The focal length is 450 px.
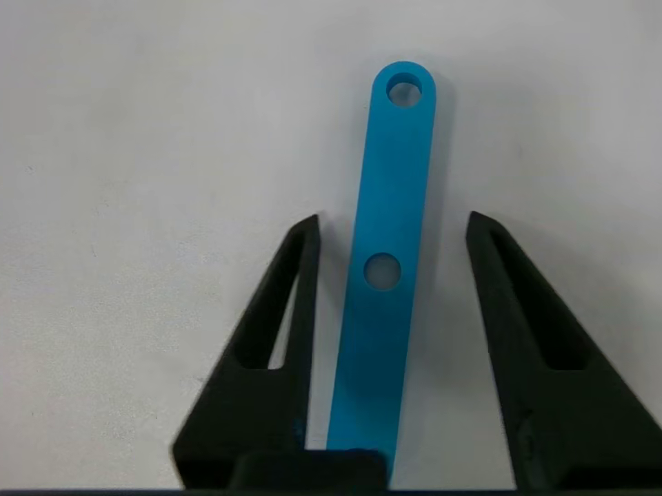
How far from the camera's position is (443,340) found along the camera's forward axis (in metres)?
0.12

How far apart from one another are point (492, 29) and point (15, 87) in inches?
5.43

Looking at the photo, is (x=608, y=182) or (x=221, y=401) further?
(x=608, y=182)

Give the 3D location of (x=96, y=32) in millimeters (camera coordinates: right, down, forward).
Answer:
(-68, -63, 135)

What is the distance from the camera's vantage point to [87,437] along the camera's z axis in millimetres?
123

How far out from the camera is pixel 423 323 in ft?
0.38

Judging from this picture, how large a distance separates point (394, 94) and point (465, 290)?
0.06m

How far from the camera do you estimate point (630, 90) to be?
11.7cm

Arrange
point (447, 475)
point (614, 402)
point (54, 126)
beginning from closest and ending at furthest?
point (614, 402) → point (447, 475) → point (54, 126)

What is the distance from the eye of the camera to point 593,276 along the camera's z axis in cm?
11.3

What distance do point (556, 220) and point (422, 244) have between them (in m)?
0.04

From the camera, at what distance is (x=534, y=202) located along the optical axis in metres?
0.12

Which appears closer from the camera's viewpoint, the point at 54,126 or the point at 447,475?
the point at 447,475

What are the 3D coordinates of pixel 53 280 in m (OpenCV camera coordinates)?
(-0.077, 0.009, 0.129)

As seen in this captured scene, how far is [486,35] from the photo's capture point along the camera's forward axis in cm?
12.3

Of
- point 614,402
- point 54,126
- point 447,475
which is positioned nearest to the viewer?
point 614,402

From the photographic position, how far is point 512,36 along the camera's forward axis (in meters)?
0.12

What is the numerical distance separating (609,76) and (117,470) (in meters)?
0.17

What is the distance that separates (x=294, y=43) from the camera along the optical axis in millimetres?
129

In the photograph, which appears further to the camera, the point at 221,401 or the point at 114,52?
the point at 114,52

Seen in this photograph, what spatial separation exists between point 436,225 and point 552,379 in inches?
1.97

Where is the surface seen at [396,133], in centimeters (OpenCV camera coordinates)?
(1.7, -3.0, 11.6)

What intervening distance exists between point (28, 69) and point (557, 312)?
0.16 meters
